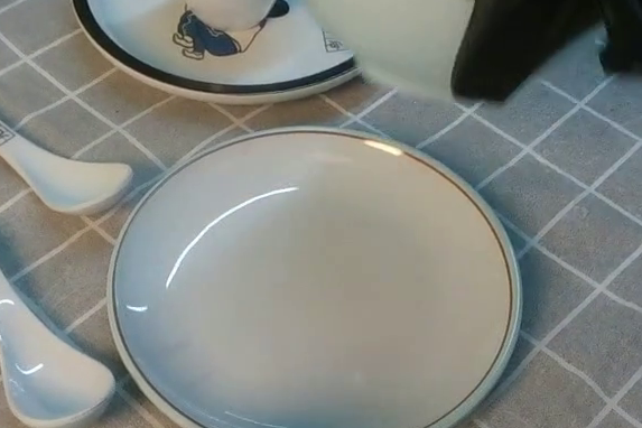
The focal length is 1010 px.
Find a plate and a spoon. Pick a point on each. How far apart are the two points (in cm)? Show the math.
Plate: pixel (316, 268), depth ≈ 46.8 cm
Spoon: pixel (57, 378), depth ≈ 43.0 cm
Gap in the image plane ≈ 11.7 cm
Depth gap = 46.8 − 43.0 = 3.8 cm
Straight-line distance = √(gap in the image plane² + depth gap²) = √(11.7² + 3.8²) = 12.3 cm
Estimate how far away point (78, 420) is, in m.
0.409
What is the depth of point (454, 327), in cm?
44.6
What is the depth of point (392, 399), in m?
0.423
